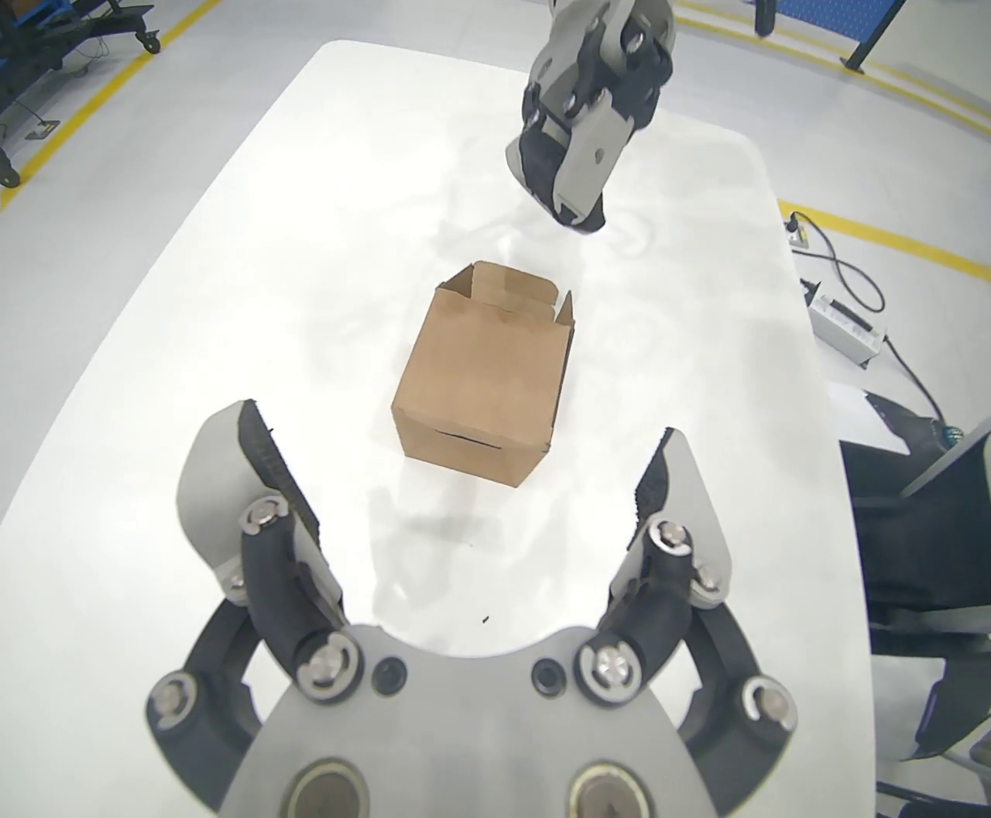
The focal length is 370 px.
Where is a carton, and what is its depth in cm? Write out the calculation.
Pixel: (489, 374)
Edges: (412, 349), (560, 391)
Apparent span = √((560 − 412)² + (391 − 349)²) = 154 px
True span ≈ 8.0 cm
Depth = focal length × true span / apparent span = 370 × 8.0 / 154 = 19.2 cm
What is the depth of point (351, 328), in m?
0.289
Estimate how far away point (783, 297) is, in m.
0.358
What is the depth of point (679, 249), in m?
0.366
